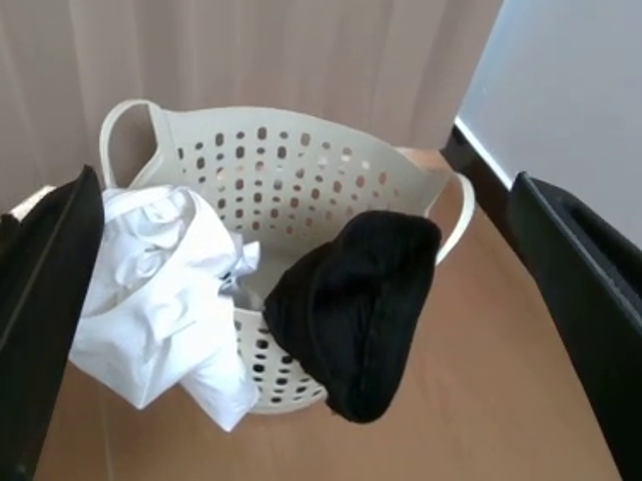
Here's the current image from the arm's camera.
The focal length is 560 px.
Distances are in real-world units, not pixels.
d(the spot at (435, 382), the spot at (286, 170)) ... 44 cm
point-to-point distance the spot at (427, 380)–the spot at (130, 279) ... 57 cm
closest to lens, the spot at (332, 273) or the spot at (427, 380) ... the spot at (332, 273)
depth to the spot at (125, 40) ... 89 cm
